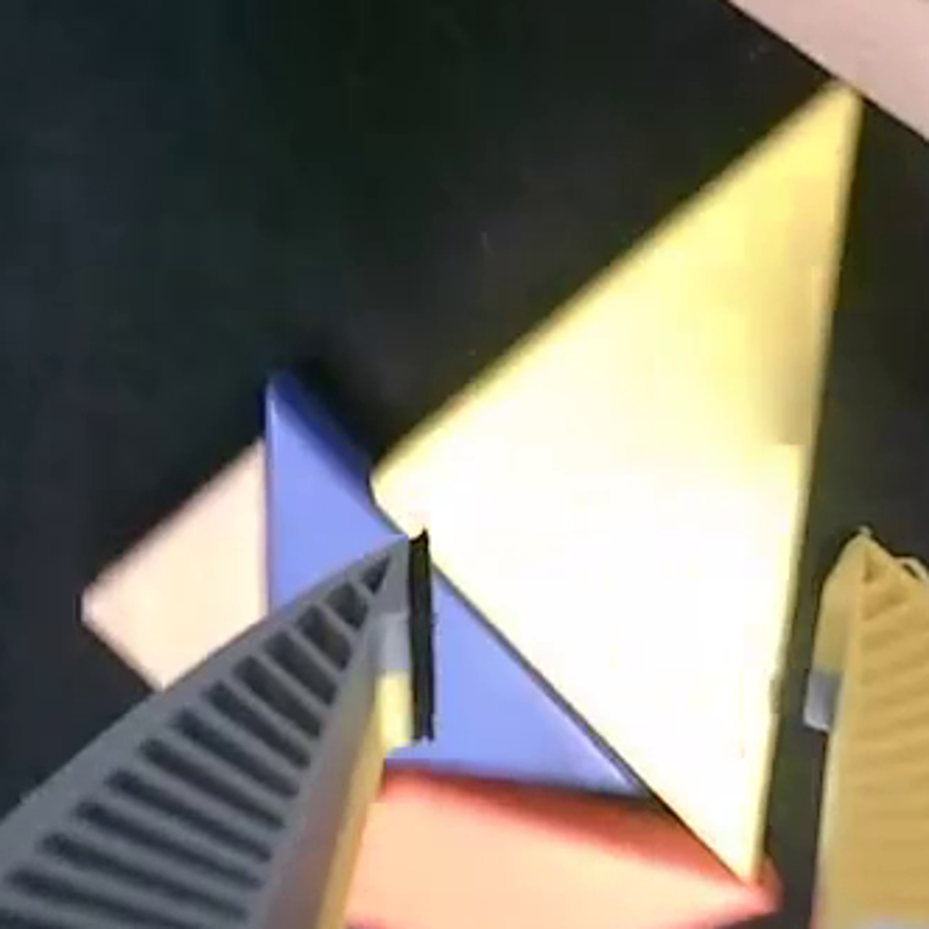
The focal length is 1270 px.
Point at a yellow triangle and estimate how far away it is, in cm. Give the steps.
Location: (611, 485)
Endpoints: (419, 432), (804, 484)
Size in pixels = √((804 - 419)² + (484 - 432)²) = 388 px
Physical size ≈ 4.5 cm
Depth = focal length · physical size / size in pixels = 1270 · 4.5 / 388 = 14.7 cm
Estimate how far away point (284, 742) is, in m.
0.099
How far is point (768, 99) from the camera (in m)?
0.133
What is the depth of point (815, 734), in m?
0.159
